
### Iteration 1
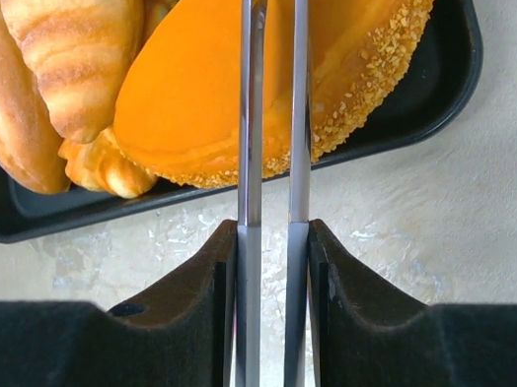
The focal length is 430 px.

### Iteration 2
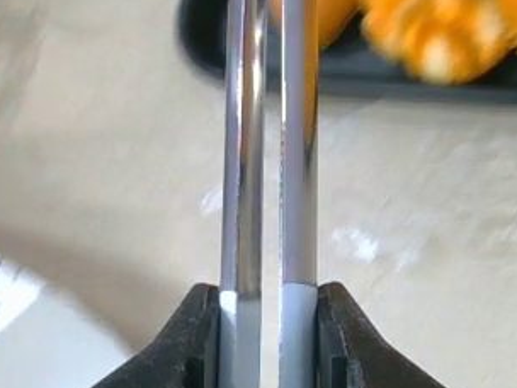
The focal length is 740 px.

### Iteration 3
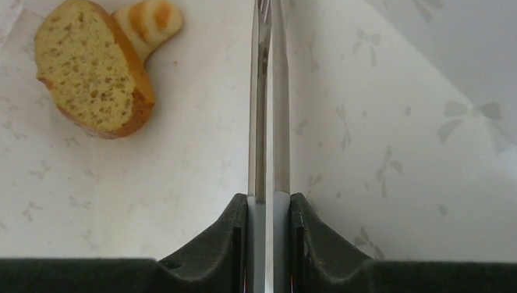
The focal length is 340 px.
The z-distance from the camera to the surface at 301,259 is 7.6 cm.
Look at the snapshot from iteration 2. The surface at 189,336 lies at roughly 11.0 cm from the camera.
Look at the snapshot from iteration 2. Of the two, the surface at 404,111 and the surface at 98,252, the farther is the surface at 98,252.
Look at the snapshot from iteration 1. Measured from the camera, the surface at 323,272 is 9.8 cm away.
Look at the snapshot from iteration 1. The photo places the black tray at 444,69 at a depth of 19.0 cm.
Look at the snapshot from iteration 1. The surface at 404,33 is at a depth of 14.4 cm.
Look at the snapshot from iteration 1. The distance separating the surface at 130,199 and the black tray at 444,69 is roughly 18.6 cm.
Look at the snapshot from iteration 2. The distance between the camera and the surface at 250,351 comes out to 11.8 cm.
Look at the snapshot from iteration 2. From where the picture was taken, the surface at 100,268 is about 40.7 cm away.
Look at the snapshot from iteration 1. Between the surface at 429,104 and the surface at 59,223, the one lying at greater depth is the surface at 59,223.
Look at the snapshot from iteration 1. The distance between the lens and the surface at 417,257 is 20.4 cm.
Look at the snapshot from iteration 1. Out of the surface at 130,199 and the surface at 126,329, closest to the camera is the surface at 126,329.
